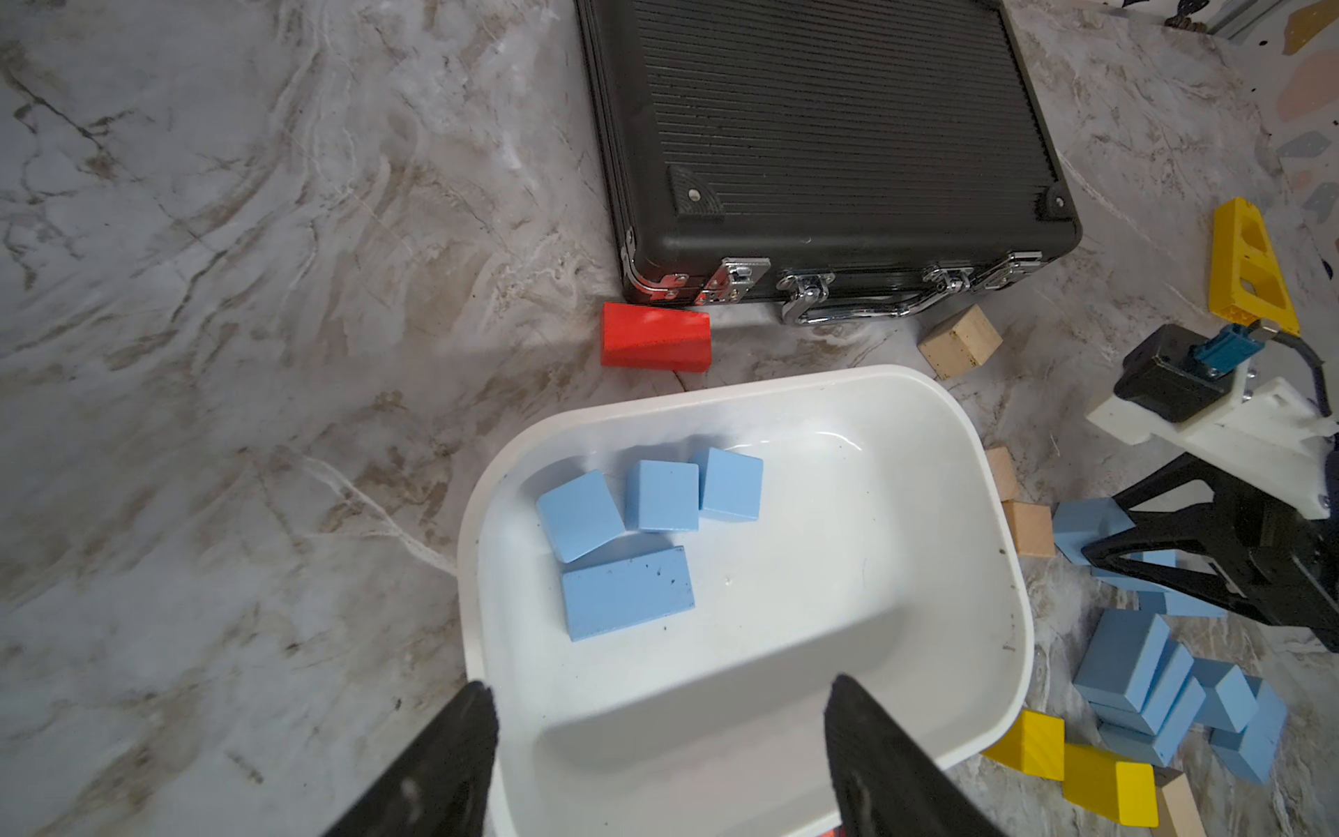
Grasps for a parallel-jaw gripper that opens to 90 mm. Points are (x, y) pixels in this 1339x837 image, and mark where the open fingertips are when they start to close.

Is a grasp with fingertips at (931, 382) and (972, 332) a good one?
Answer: Yes

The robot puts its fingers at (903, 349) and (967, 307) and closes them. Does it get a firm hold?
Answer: No

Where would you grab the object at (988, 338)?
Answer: [[914, 339], [971, 379]]

